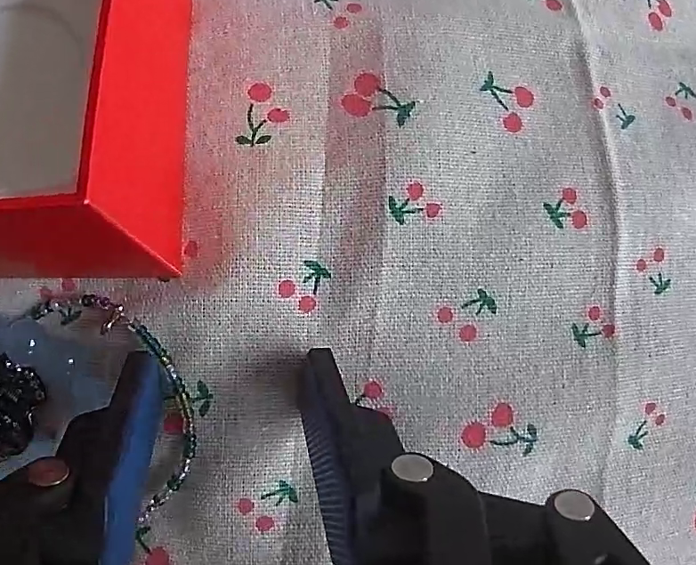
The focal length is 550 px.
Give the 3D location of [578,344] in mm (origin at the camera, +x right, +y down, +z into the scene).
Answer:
(60, 17, 133)

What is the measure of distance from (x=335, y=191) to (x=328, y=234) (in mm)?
11

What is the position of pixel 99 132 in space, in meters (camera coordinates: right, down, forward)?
(-0.037, -0.022, 0.073)

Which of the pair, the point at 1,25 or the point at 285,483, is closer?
the point at 1,25

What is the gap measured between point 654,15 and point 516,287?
109 mm

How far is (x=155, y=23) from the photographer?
0.101 metres

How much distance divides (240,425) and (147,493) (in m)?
0.029

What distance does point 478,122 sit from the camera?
0.136 meters

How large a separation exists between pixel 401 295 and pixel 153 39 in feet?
0.262

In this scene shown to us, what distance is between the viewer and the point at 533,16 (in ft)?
0.468

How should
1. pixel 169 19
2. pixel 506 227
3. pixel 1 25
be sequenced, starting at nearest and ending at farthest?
pixel 1 25
pixel 169 19
pixel 506 227

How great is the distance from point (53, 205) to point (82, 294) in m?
0.060

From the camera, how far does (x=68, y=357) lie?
0.396 feet

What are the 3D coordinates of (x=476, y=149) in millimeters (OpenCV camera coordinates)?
(34, -33, 135)

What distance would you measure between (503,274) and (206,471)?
3.34 inches

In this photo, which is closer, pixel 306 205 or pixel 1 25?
pixel 1 25

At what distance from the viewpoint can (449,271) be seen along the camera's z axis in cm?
13.1

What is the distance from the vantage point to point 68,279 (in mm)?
123

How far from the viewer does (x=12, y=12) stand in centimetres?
9.3

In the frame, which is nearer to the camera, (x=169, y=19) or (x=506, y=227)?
(x=169, y=19)

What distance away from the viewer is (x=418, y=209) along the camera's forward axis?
0.132 m

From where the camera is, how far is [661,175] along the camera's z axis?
0.139 m

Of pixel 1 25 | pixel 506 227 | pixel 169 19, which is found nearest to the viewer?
pixel 1 25
